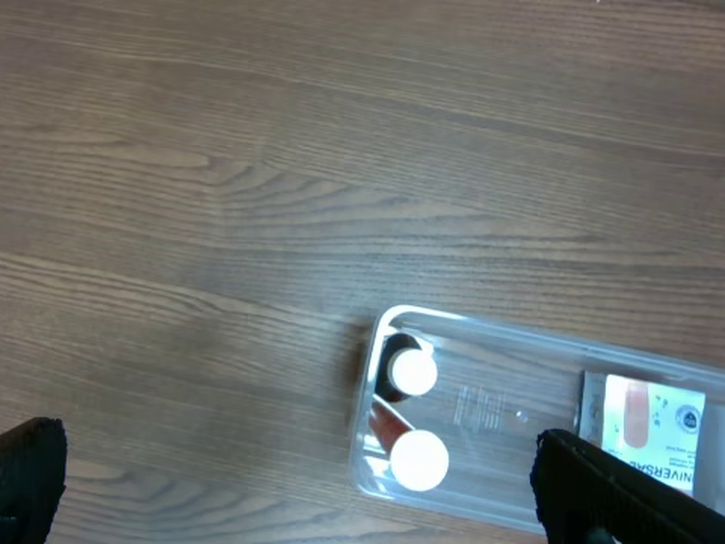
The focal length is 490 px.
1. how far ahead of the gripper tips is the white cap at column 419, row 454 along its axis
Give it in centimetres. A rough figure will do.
About 14 centimetres.
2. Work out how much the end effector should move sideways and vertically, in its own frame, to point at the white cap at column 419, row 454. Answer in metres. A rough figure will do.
0.07 metres to the right, 0.15 metres down.
